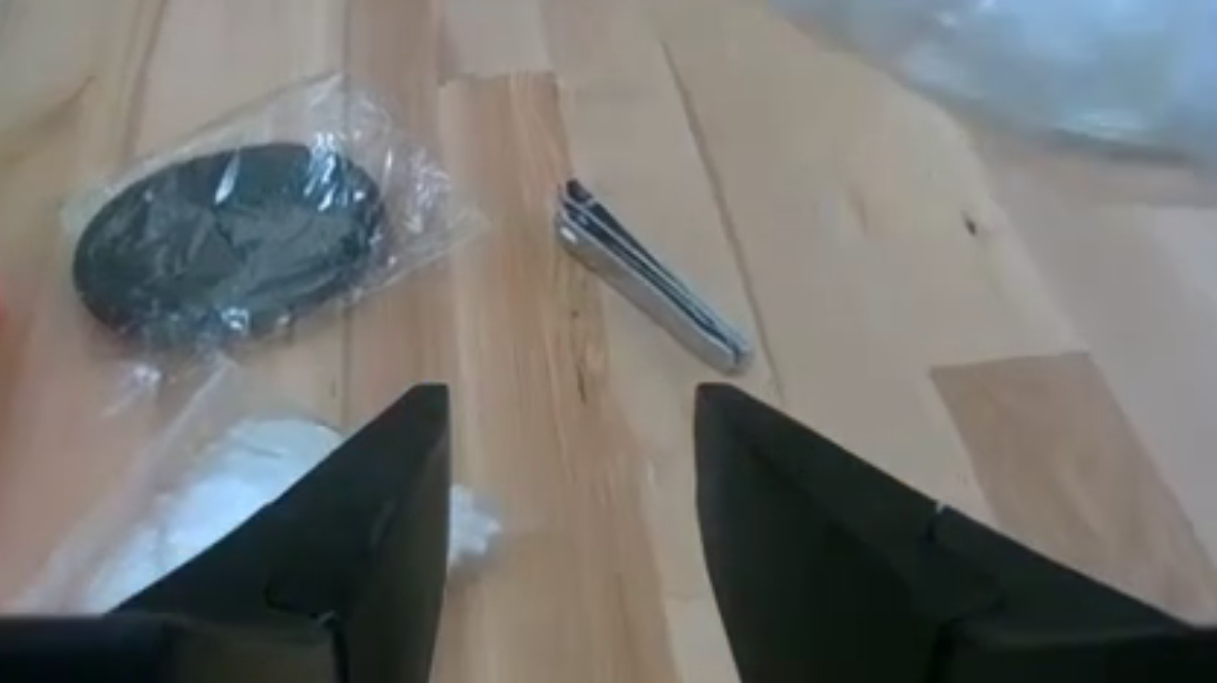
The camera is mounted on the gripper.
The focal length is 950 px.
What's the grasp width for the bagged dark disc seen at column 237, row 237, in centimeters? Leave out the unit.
9.9
